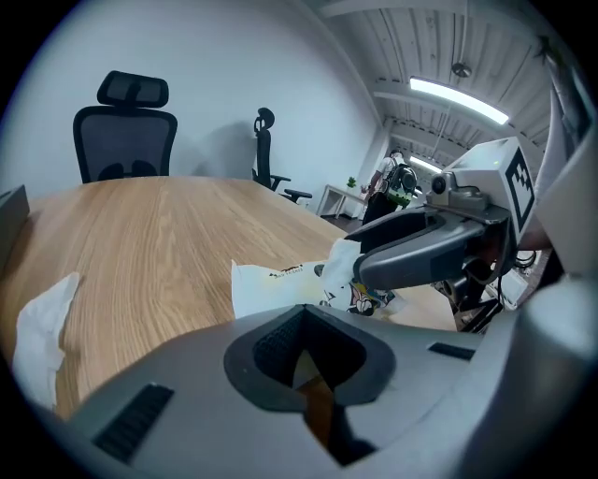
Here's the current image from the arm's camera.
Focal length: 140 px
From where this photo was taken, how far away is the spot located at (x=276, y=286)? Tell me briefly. Around 12cm.
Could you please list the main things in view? Wooden table, office chairs, robot grippers, crumpled white tissue, printed paper or cloth, ceiling lights, a person
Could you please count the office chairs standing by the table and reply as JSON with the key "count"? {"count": 2}
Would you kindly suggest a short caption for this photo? Robot grippers at a wooden table
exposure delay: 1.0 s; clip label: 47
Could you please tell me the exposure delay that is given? 1.0 s
